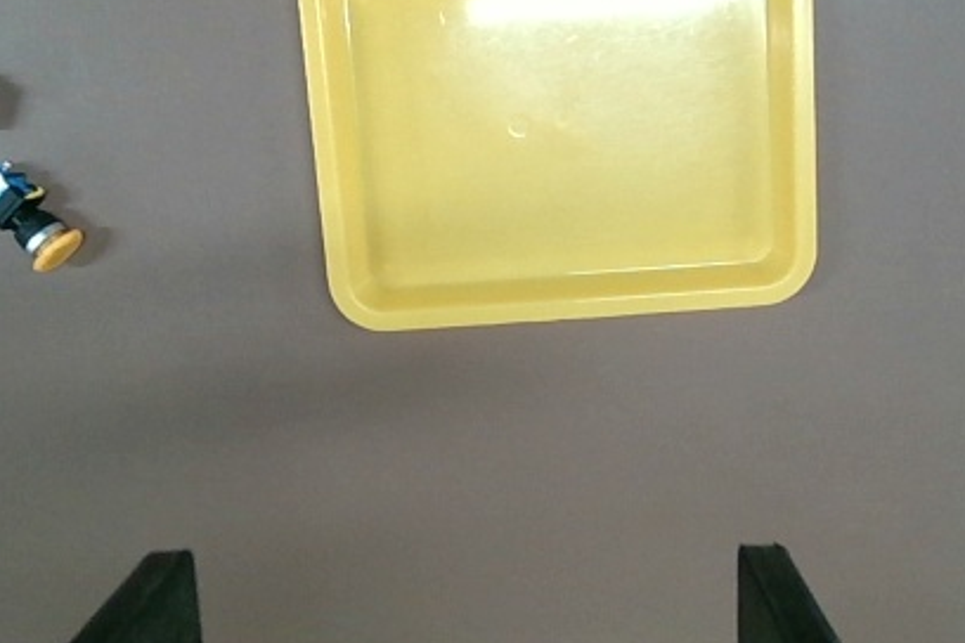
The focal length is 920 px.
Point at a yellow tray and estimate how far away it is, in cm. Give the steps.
Location: (564, 107)
Edge pixels: (316, 135), (812, 101)
Apparent size = √((812 − 316)² + (135 − 101)²) = 497 px
True size ≈ 32.8 cm
Depth = focal length × true size ÷ apparent size = 920 × 32.8 ÷ 497 = 60.7 cm
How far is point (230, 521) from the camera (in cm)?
67.6
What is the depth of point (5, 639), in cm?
69.1
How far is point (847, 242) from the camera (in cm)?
64.3
